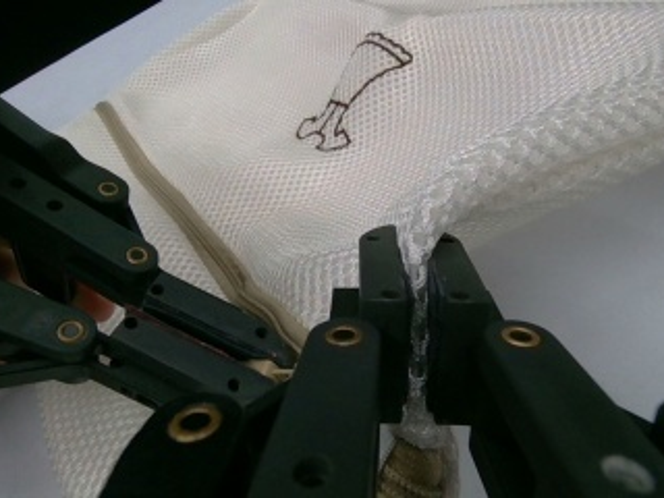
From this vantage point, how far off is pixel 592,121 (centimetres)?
10.3

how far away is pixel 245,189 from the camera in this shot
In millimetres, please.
232

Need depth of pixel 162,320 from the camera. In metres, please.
0.124

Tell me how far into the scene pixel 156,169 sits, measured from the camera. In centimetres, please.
27.1

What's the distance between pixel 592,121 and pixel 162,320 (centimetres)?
12.0

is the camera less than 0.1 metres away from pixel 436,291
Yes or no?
Yes.

